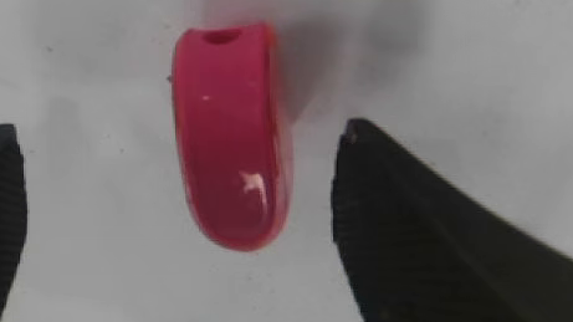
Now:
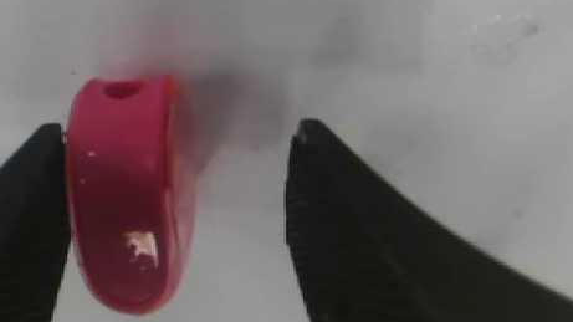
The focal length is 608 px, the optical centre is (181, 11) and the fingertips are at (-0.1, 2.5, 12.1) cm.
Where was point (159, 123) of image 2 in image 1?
[260, 66]
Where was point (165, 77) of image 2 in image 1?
[261, 24]
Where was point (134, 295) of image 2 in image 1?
[244, 233]
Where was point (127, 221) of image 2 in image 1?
[234, 164]
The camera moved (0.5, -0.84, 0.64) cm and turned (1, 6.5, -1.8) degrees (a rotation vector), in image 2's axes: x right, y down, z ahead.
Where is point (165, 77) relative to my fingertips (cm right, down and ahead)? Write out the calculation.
In image 1: (261, 24)
Lens distortion: small
With the camera's turn undone = (261, 24) rotated by (-1, -6.5, 1.8) degrees = (191, 36)
Shift in y = 36 - 77 = -41 px
Pixels from centre = 36 - 11 = 25 px
Depth = (focal length * move down - pixels from centre * move ahead) / shift = (608 * (-0.84) - 25 * 0.64) / (-41) = (-510.72 - 16) / (-41) = -526.72 / (-41) = 12.8 cm
Right of the camera = (x - centre x) * depth / focal length = (165 - 181) * 12.8 / 608 = -0.3 cm
Down from the camera = (y - centre y) * depth / focal length = (77 - 11) * 12.8 / 608 = 1.4 cm
From the fingertips = (right, down, depth) - fingertips = (-0.3, 1.4, 12.8) - (-0.1, 2.5, 12.1) = (-0.2, -1.1, 0.7) cm
If I closed now, would that point be between the fingertips? maybe
